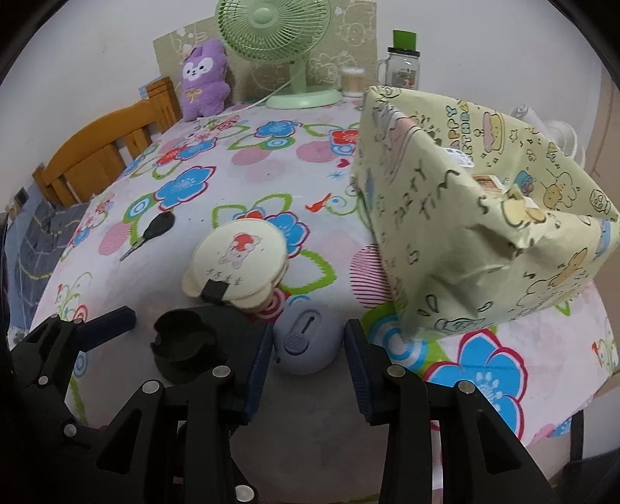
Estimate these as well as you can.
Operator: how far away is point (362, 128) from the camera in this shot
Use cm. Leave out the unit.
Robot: 15.6
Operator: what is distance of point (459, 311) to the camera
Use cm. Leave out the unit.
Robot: 7.8
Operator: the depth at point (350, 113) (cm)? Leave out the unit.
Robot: 36.6
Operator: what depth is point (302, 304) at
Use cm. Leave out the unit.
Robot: 12.8
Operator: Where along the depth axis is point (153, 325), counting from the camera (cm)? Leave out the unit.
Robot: 14.3
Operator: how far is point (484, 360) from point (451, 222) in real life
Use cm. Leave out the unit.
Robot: 10.7
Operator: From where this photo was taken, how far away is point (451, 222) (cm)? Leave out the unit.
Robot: 6.3
